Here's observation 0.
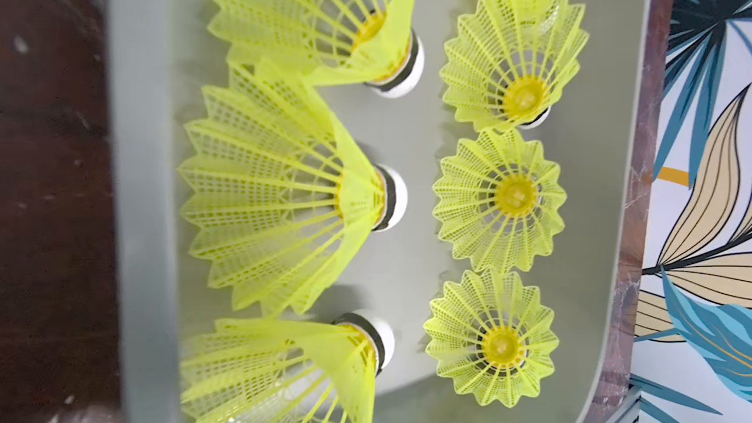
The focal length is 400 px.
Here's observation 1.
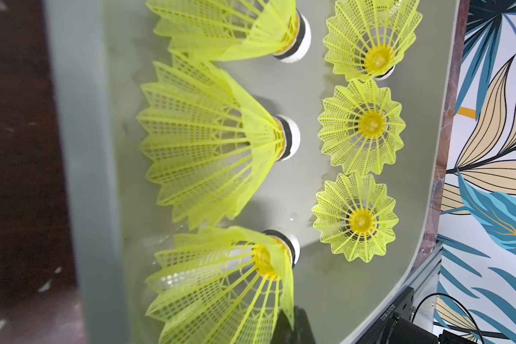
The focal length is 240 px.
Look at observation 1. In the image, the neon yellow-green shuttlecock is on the right.
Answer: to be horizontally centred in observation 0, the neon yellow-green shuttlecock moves left.
